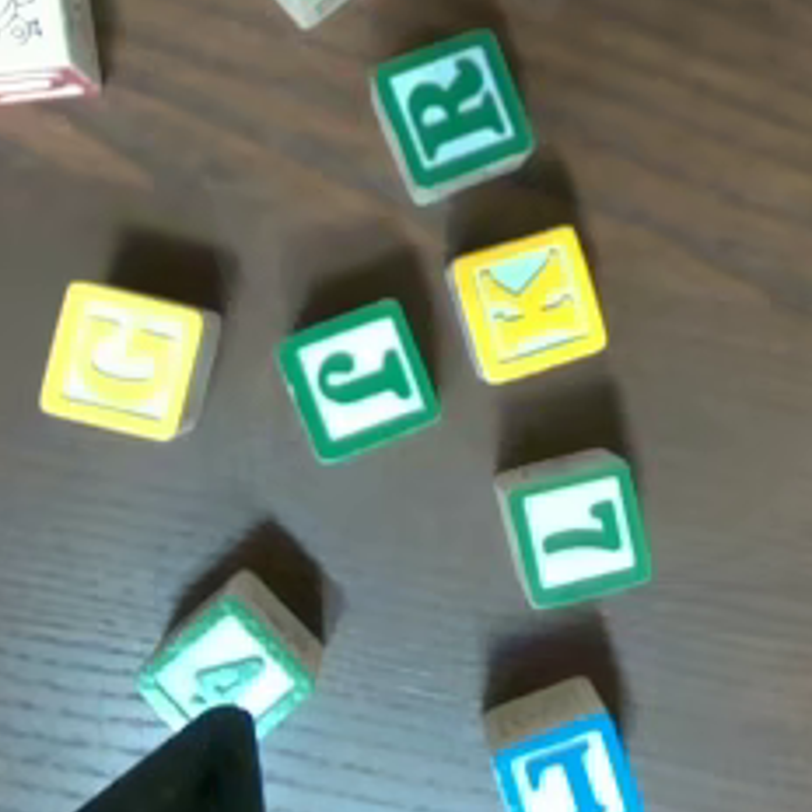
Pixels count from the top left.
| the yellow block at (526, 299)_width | 3.1 centimeters |
